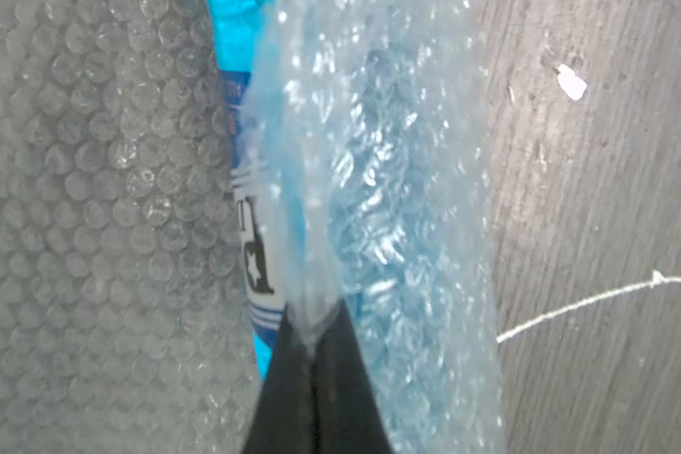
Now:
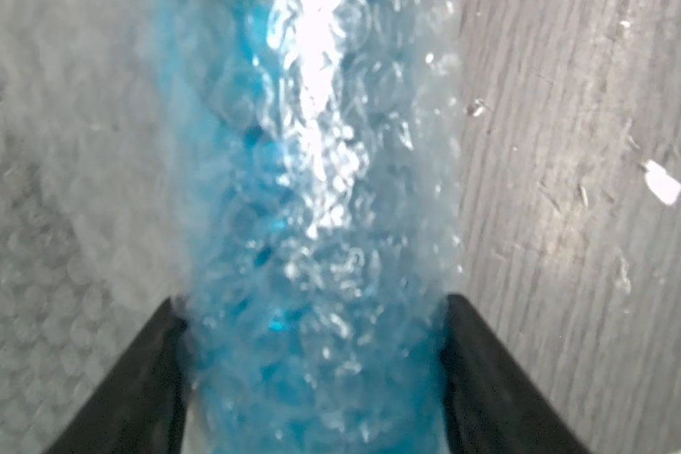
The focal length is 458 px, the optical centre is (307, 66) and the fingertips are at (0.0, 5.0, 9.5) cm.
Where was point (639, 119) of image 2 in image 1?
[554, 31]
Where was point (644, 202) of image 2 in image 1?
[557, 98]
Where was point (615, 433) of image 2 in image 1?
[534, 287]
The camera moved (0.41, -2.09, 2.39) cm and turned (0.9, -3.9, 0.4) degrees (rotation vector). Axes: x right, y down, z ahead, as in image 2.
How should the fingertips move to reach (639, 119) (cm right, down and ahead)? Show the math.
Same point in image 1: (554, 31)
Lens distortion: small
With the camera's turn undone = (554, 31) rotated by (-0.9, 3.9, -0.4) degrees = (595, 35)
Parallax in y = 35 − 119 = -84 px
Pixels from centre = 35 − 66 = -31 px
Depth = (focal length × move down − pixels from centre × move ahead) / parallax = (458 × (-2.09) − (-31) × 2.39) / (-84) = (-957.22 − (-74.09)) / (-84) = -883.13 / (-84) = 10.5 cm
Right of the camera = (x − centre x) × depth / focal length = (639 − 307) × 10.5 / 458 = 7.6 cm
Down from the camera = (y − centre y) × depth / focal length = (119 − 66) × 10.5 / 458 = 1.2 cm
From the fingertips = (right, down, depth) − fingertips = (7.6, 1.2, 10.5) − (0.0, 5.0, 9.5) = (7.6, -3.8, 1.0) cm
Between the fingers? no
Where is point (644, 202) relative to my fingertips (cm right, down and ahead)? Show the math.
Same point in image 1: (557, 98)
Lens distortion: small
With the camera's turn undone = (557, 98) rotated by (-0.9, 3.9, -0.4) degrees = (600, 105)
Parallax in y = 105 − 202 = -97 px
Pixels from centre = 105 − 66 = 39 px
Depth = (focal length × move down − pixels from centre × move ahead) / parallax = (458 × (-2.09) − 39 × 2.39) / (-97) = (-957.22 − 93.21) / (-97) = -1050.43 / (-97) = 10.8 cm
Right of the camera ≈ 8.0 cm
Down from the camera ≈ 3.0 cm
From the fingertips = (right, down, depth) − fingertips = (8.0, 3.0, 10.8) − (0.0, 5.0, 9.5) = (8.0, -2.0, 1.3) cm
Between the fingers? no
